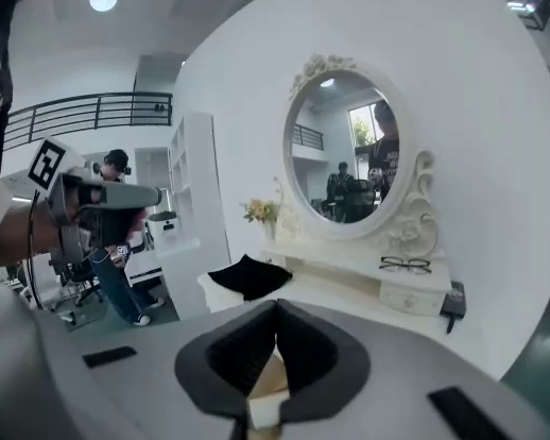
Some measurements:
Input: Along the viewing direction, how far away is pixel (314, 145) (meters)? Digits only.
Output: 0.604
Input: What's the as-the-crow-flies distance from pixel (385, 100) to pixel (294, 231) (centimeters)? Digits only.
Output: 61.1
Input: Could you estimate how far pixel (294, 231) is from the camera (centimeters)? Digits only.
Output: 73.5
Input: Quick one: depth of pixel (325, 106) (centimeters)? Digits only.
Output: 52.5
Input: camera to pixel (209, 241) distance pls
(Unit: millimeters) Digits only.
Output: 1290
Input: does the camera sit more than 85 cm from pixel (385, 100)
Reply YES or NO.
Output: NO
